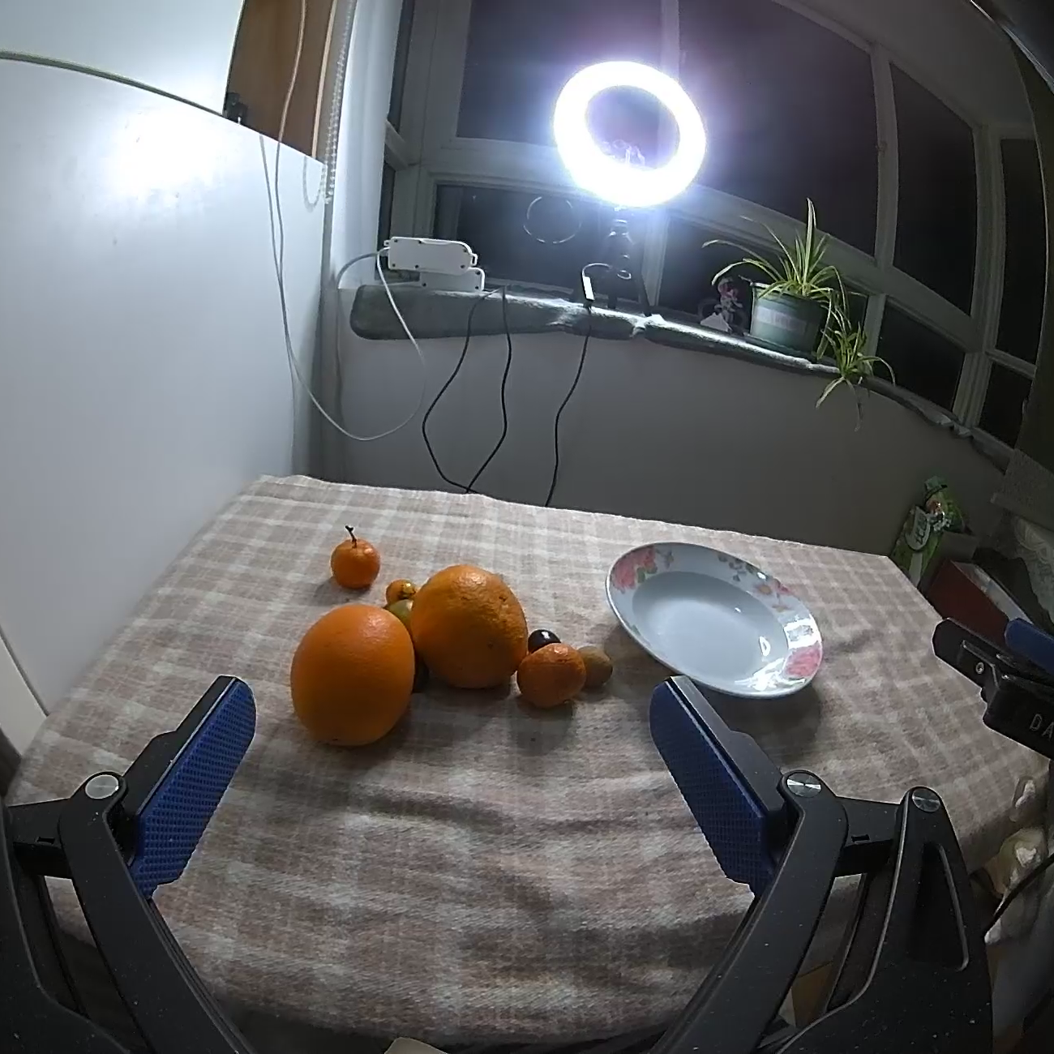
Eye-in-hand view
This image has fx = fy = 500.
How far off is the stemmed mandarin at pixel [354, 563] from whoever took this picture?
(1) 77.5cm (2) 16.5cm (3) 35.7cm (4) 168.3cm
3
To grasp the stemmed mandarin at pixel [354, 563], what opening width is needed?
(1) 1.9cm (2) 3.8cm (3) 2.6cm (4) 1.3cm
2
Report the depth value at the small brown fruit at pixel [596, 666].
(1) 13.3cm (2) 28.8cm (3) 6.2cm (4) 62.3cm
2
